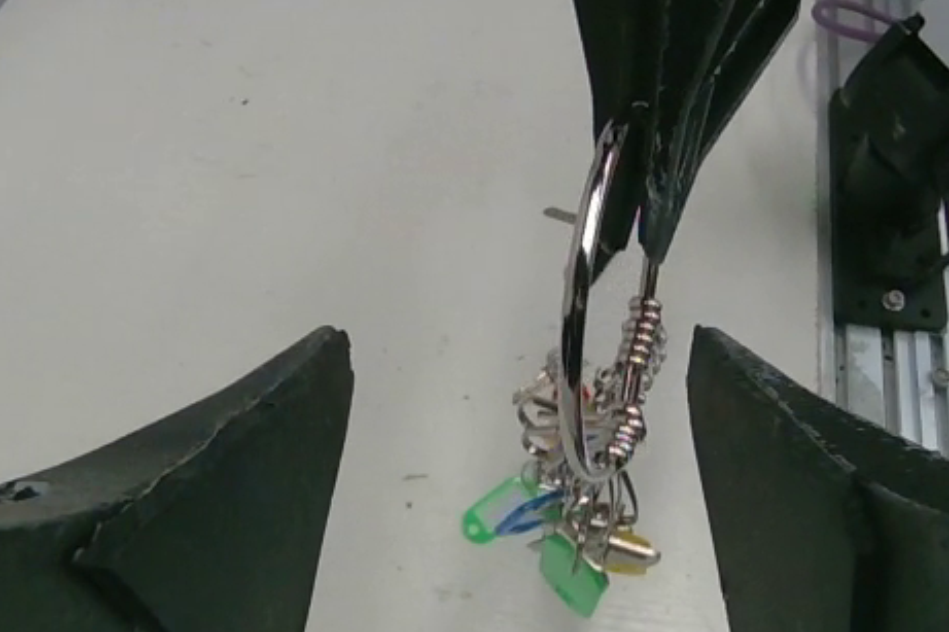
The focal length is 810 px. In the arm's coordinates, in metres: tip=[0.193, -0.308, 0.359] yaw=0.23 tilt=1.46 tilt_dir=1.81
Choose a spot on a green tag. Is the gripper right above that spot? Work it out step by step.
Green tag: pixel (482, 521)
Going straight down, the gripper lands at: (554, 629)
Gap right in the picture ≈ -0.041 m
Gap up in the picture ≈ 0.056 m
Picture right, in the arm's axes = (cos(yaw), sin(yaw)) = (cos(0.23), sin(0.23)) = (0.974, 0.228)
Picture up, in the arm's axes = (-sin(yaw), cos(yaw)) = (-0.228, 0.974)
Move = gap right × picture right + gap up × picture up = -0.041 × (0.974, 0.228) + 0.056 × (-0.228, 0.974) = (-0.053, 0.045) m
Target = tip + move = (0.193, -0.308) + (-0.053, 0.045) = (0.140, -0.263) m
Length of the move = √((-0.053)² + 0.045²) = 0.070 m
Lined up (within 0.02 m)? 0.070 ≥ 0.02, so no
